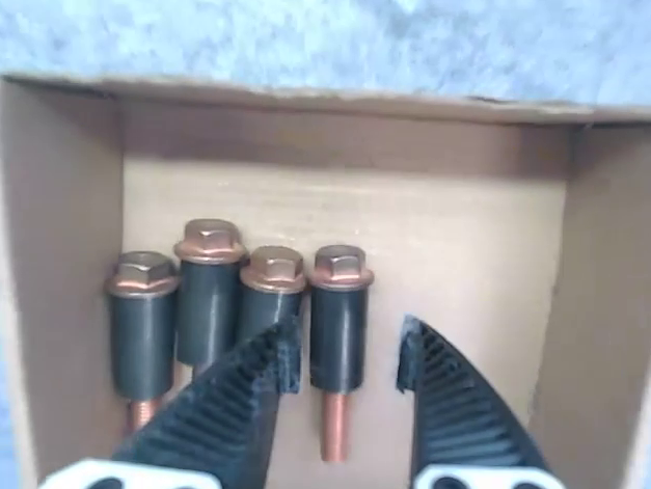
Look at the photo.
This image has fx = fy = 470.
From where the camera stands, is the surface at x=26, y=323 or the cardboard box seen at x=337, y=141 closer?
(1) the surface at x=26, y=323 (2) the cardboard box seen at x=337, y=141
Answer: 1
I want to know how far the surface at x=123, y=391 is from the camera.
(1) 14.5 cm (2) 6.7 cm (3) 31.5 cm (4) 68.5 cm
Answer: 1
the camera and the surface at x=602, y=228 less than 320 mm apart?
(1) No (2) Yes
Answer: 2
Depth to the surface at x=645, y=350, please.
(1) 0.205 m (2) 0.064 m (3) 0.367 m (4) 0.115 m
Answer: 4
